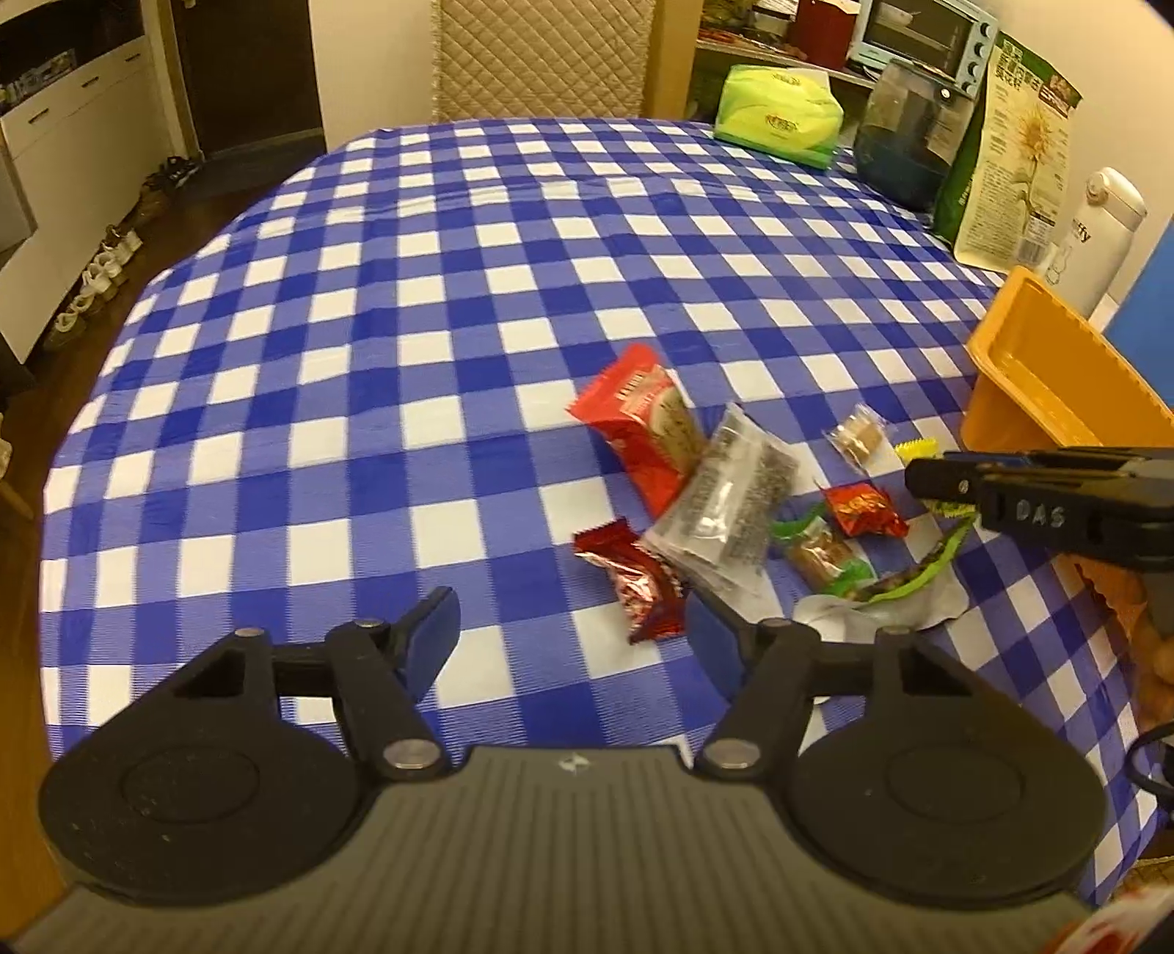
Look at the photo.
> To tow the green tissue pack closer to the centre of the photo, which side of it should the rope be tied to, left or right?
left
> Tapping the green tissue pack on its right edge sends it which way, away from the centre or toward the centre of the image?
toward the centre
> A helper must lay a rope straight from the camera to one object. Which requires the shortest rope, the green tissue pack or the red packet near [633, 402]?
the red packet
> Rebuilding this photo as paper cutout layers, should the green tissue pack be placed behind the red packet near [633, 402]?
yes
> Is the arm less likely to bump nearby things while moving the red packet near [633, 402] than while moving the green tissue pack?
yes
